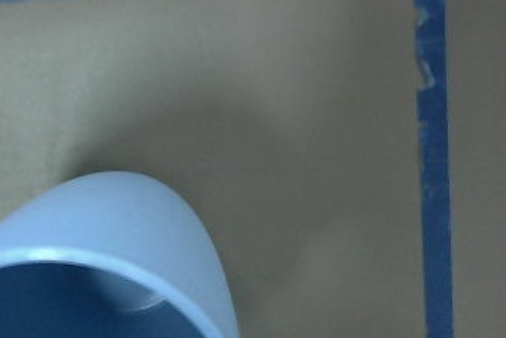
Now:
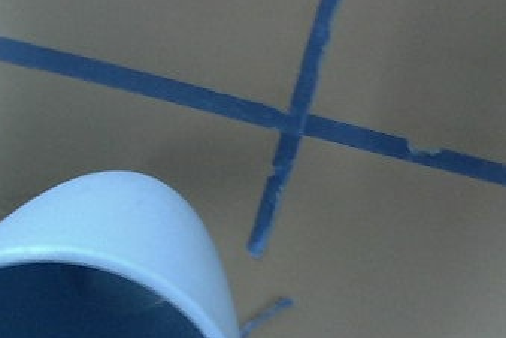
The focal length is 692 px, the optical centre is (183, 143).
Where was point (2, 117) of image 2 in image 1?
out of view
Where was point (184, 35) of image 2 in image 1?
out of view
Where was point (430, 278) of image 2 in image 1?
out of view
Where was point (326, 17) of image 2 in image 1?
out of view
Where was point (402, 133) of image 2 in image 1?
out of view
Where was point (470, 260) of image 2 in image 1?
out of view
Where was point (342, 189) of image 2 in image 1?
out of view
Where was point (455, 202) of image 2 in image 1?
out of view
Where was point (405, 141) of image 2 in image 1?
out of view
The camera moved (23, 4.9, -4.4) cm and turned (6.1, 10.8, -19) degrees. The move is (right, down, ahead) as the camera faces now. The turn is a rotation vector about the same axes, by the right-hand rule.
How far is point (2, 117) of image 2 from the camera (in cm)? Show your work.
In image 1: out of view, so can't triangulate
Depth by eye ≈ 29.8 cm
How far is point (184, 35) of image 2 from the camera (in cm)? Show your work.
In image 1: out of view, so can't triangulate
Depth by eye ≈ 30.2 cm
